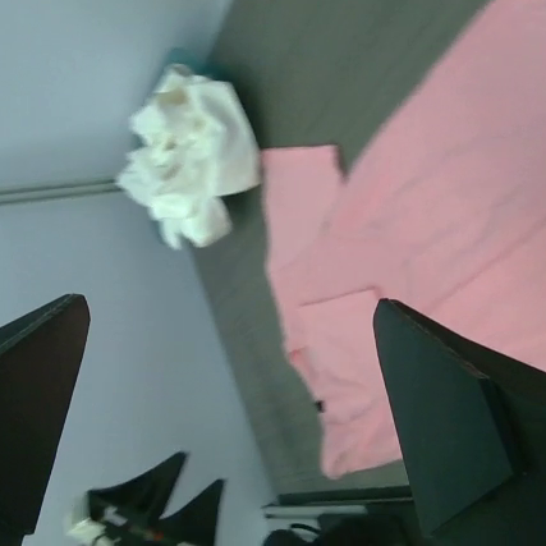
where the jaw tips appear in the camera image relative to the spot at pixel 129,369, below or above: above
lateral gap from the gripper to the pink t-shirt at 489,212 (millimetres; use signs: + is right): +220
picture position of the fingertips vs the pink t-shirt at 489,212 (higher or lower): lower
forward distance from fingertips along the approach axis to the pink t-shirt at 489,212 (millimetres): 213
